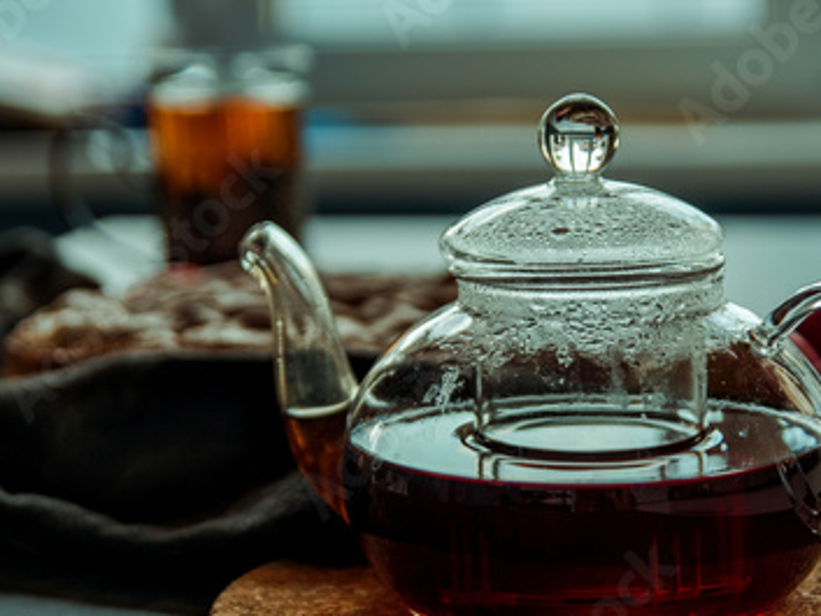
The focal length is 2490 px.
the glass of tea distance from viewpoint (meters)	1.343
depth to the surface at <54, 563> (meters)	0.805
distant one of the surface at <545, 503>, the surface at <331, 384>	surface at <331, 384>
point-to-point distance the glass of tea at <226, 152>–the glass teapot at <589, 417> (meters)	0.672
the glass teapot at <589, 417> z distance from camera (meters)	0.706
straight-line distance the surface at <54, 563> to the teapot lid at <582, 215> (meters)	0.224
